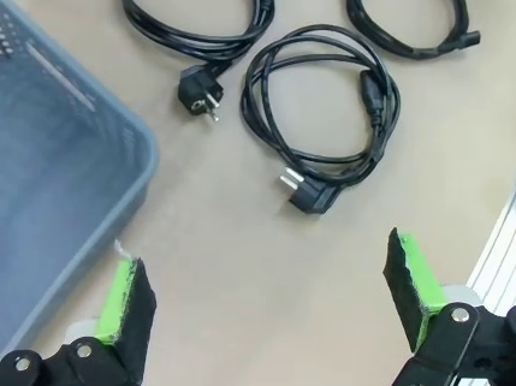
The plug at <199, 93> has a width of 1.6 inches.
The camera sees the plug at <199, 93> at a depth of 14.7 inches.
